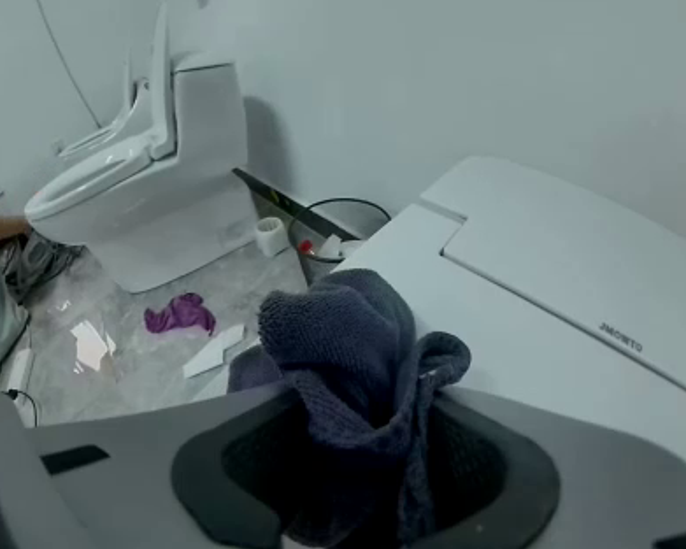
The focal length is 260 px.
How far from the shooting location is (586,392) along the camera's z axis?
0.326 feet

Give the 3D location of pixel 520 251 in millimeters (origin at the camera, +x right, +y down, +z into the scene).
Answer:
(126, -14, 165)

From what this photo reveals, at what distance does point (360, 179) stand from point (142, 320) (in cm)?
78.9

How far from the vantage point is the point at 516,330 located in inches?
5.09

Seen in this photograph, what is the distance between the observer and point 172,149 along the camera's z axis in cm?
62.8

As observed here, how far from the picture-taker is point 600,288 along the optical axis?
0.13 metres

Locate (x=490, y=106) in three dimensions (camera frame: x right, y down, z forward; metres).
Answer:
(0.230, -0.264, 0.331)

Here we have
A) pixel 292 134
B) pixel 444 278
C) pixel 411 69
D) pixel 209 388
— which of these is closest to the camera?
pixel 209 388

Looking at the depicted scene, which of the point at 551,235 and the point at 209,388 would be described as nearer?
the point at 209,388

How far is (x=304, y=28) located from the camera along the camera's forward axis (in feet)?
1.61

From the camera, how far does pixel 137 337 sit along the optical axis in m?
0.70

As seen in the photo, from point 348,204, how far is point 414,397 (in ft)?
2.28

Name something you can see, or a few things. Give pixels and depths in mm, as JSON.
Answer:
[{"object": "lid", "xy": [599, 307], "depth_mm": 126}]

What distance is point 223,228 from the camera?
35.22 inches

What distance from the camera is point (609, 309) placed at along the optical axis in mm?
123

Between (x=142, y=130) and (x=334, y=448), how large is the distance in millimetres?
1474

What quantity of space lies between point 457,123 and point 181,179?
71.5 centimetres

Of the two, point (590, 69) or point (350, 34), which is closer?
point (590, 69)
